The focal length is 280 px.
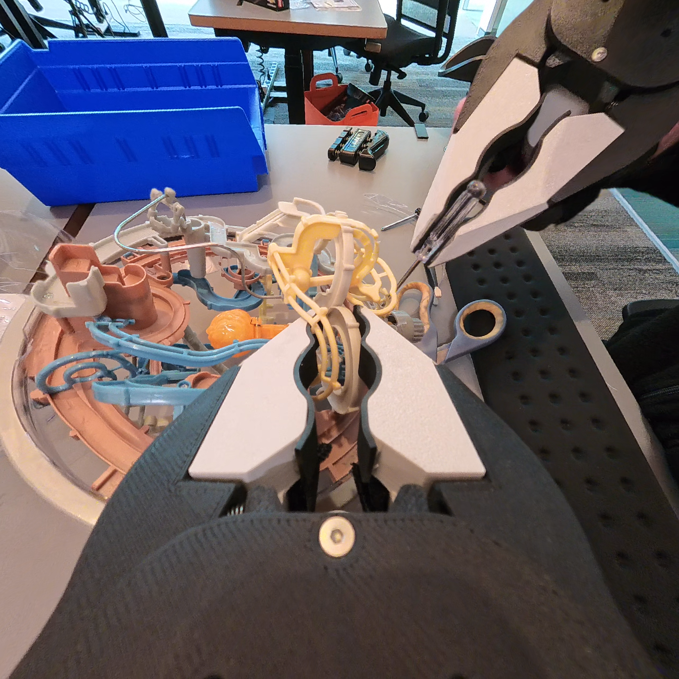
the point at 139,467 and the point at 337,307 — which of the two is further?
the point at 337,307

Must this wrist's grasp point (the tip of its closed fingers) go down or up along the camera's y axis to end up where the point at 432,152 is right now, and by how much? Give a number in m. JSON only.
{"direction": "up", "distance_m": 0.291}

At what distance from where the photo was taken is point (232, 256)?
0.181 meters

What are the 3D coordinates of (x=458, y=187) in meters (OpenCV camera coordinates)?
(0.066, -0.084, 0.159)

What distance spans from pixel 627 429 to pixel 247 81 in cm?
63.4

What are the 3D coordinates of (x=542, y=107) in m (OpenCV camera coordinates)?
(0.112, -0.128, 0.157)

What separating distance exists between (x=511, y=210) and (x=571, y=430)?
18.3 centimetres

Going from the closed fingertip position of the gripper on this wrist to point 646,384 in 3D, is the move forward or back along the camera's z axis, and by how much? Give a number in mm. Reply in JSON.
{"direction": "forward", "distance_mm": 106}

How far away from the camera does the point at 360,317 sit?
122mm

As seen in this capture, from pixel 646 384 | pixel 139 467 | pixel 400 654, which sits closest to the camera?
pixel 400 654

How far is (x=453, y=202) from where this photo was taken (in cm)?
16.5

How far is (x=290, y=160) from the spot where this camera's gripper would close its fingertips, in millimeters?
393

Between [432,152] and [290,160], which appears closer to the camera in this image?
[290,160]

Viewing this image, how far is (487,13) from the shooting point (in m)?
2.909

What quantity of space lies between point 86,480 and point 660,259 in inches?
91.97

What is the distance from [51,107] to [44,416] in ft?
1.468

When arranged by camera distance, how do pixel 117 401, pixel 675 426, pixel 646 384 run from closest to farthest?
pixel 117 401, pixel 675 426, pixel 646 384

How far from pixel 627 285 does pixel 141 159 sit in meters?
1.953

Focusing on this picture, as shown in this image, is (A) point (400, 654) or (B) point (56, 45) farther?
(B) point (56, 45)

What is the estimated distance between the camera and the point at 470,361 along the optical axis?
278 millimetres

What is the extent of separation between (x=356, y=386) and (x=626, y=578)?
22.6cm

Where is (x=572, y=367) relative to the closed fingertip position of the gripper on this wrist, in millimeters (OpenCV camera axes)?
(204, 40, 98)

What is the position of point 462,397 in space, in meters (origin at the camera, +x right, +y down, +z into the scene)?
(0.036, 0.017, 0.082)

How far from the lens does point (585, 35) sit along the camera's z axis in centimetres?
13.1

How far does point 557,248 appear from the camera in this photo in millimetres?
1508

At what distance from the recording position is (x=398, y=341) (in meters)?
0.106

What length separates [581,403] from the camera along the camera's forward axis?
23.4 cm
